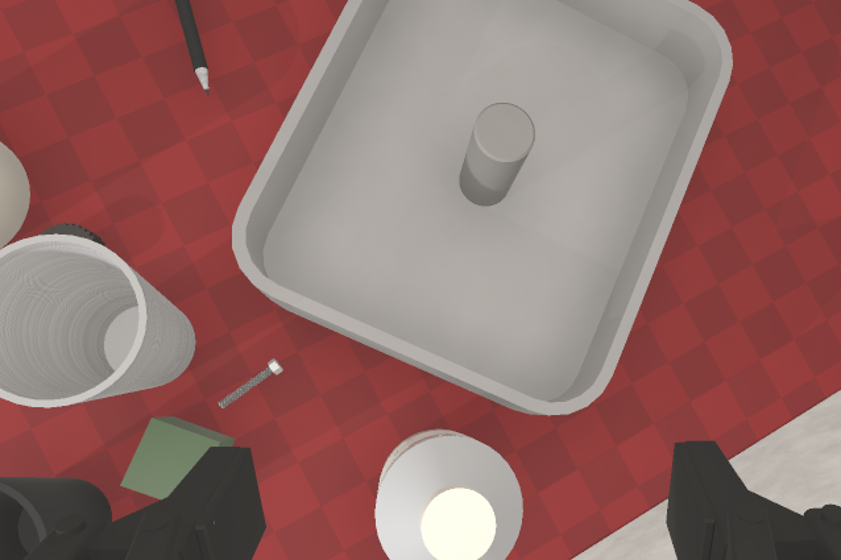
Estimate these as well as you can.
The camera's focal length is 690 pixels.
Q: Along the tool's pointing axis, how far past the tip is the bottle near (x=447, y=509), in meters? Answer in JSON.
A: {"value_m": 0.096}
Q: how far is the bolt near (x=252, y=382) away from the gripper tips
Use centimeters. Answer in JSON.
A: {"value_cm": 28.0}
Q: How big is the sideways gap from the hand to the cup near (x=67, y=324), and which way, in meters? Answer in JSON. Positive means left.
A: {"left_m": 0.213}
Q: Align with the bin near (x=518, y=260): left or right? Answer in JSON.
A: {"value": "right"}
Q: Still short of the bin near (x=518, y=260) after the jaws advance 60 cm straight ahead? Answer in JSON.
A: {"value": false}
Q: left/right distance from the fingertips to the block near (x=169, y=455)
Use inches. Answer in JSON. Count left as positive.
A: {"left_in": 6.5}
